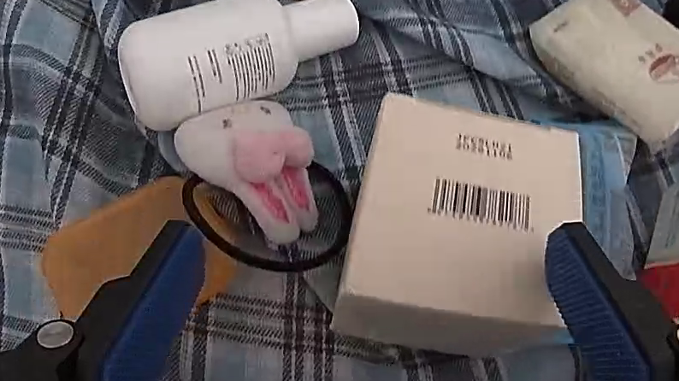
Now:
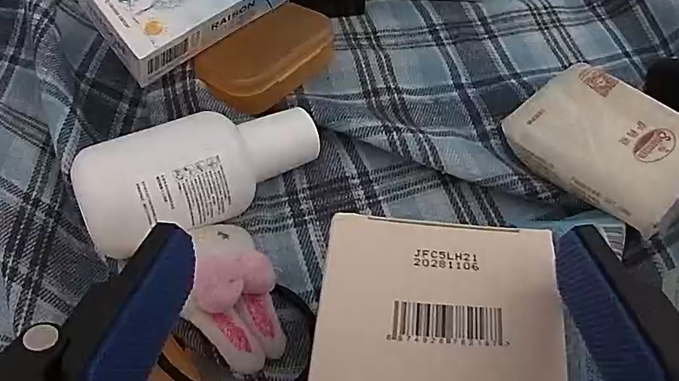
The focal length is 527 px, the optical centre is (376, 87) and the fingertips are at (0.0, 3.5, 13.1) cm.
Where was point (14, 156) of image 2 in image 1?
[55, 32]
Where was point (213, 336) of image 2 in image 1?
[253, 206]
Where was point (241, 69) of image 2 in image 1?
out of view
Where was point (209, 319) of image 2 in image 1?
[251, 188]
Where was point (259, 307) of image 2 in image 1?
[296, 180]
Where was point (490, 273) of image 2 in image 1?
[522, 164]
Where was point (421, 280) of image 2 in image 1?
[461, 162]
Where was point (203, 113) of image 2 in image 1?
out of view
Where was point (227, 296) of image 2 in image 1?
[270, 167]
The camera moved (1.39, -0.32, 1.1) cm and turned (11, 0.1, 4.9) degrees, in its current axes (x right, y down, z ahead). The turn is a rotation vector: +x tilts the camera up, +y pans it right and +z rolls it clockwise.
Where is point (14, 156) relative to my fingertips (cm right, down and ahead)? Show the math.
Same point in image 1: (55, 32)
Lens distortion: too large to triangulate
Depth ≈ 17.0 cm
Right of the camera ≈ -14.2 cm
Down from the camera ≈ 2.7 cm
Offset = (right, down, depth) - fingertips = (-14.2, 2.7, 17.0) - (0.0, 3.5, 13.1) = (-14.2, -0.8, 3.9) cm
Between the fingers? no
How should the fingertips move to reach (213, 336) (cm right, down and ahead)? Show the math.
Same point in image 1: (253, 206)
Lens distortion: too large to triangulate
Depth ≈ 13.7 cm
Right of the camera ≈ -4.8 cm
Down from the camera ≈ 7.3 cm
Offset = (right, down, depth) - fingertips = (-4.8, 7.3, 13.7) - (0.0, 3.5, 13.1) = (-4.8, 3.8, 0.6) cm
Between the fingers? no
